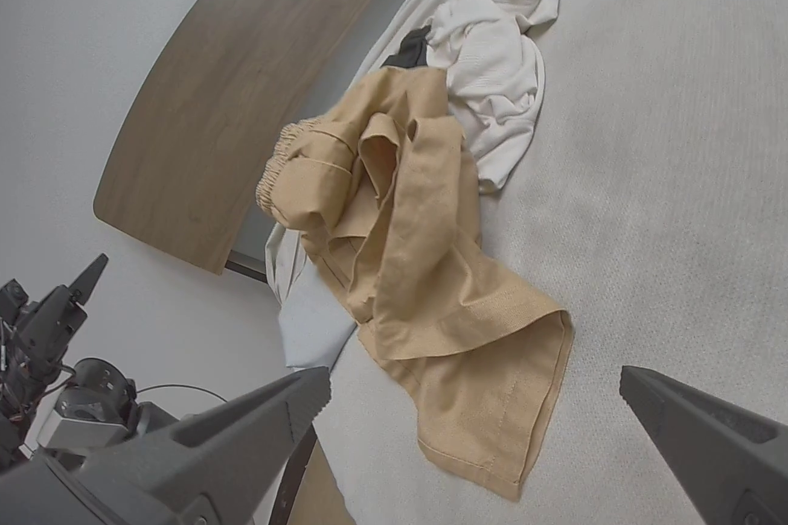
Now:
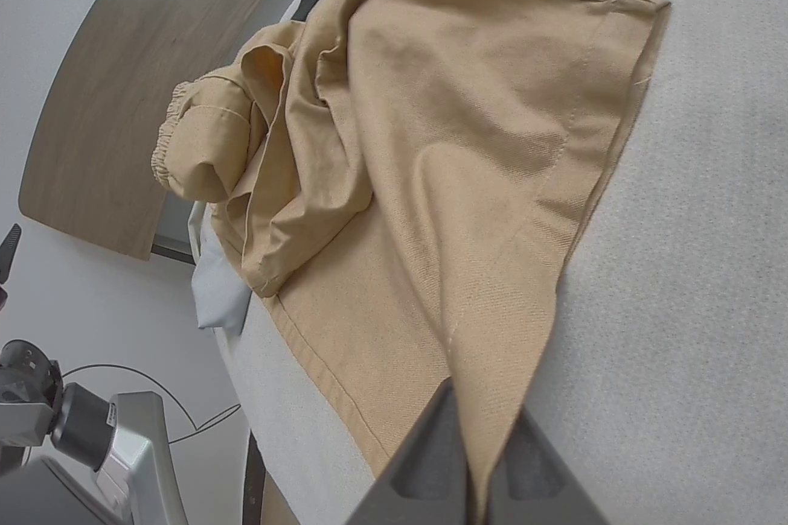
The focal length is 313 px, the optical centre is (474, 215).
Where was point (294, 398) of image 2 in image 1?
[397, 458]
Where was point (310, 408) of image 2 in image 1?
[417, 471]
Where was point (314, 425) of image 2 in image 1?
[421, 487]
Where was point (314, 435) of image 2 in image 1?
[418, 496]
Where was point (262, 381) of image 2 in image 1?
[357, 432]
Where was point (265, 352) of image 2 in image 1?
[362, 406]
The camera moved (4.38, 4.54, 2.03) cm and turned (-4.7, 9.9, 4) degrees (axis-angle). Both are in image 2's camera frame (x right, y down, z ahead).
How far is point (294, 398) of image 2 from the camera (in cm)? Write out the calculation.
Match in image 1: (397, 458)
Lens distortion: too large to triangulate
Depth ≈ 17.6 cm
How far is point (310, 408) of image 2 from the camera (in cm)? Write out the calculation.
Match in image 1: (417, 471)
Lens distortion: too large to triangulate
Depth ≈ 16.2 cm
